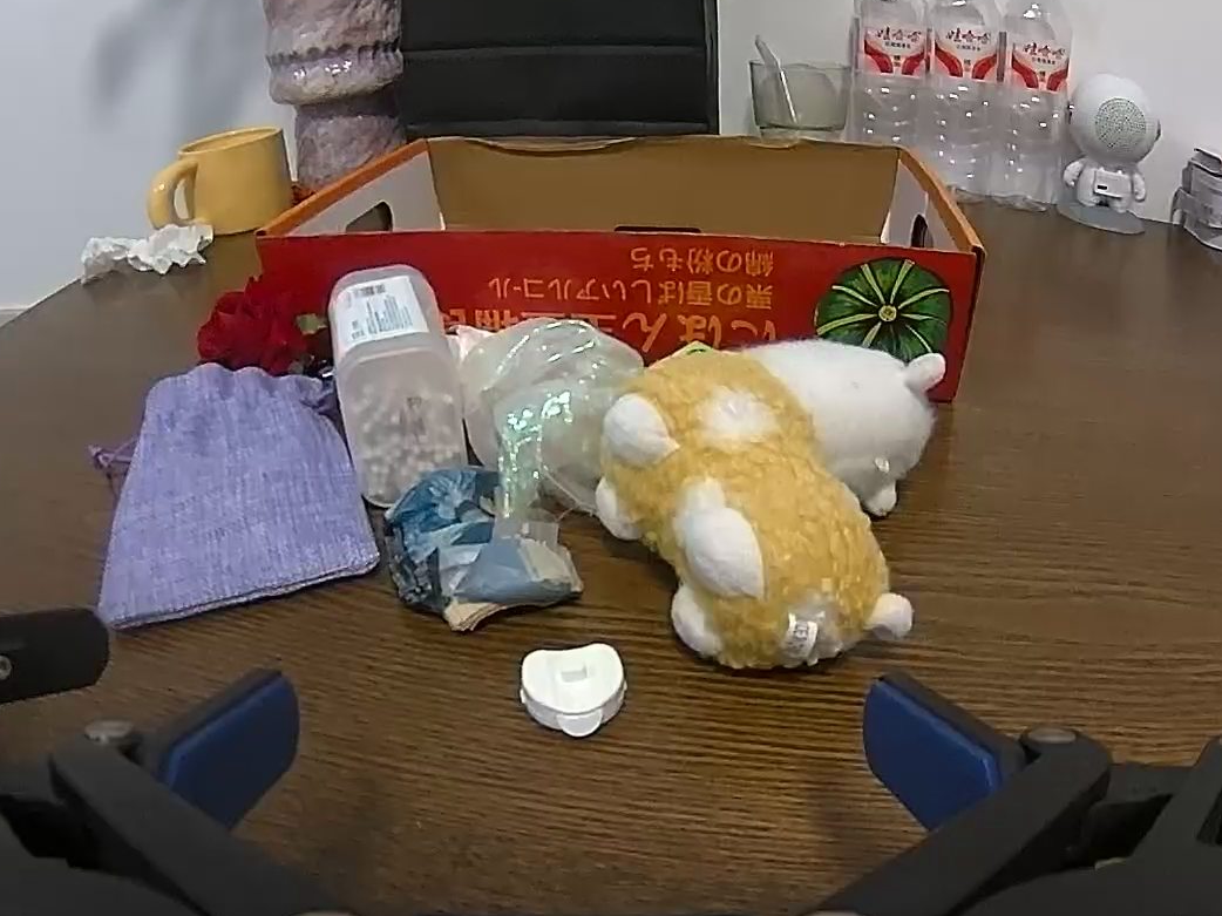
Locate the yellow-white plush toy in 3D relative to the camera. Output x, y, z in cm, where the axes are x right, y down, z forward.
(3.5, 0.0, 23.4)
